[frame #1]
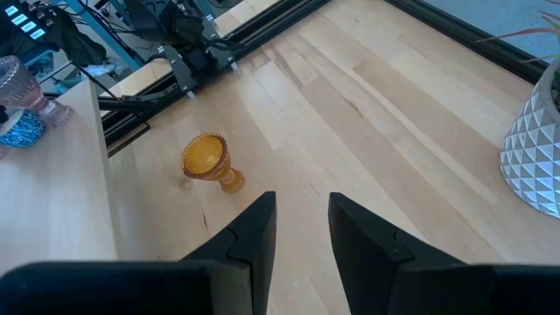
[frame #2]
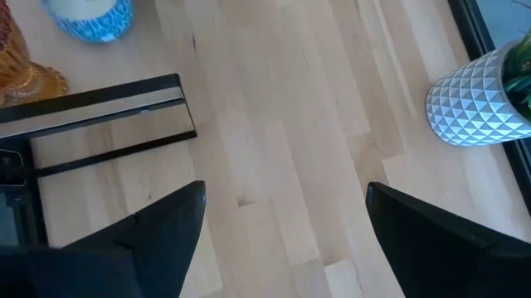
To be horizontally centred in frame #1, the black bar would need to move left.
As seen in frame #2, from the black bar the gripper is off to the right.
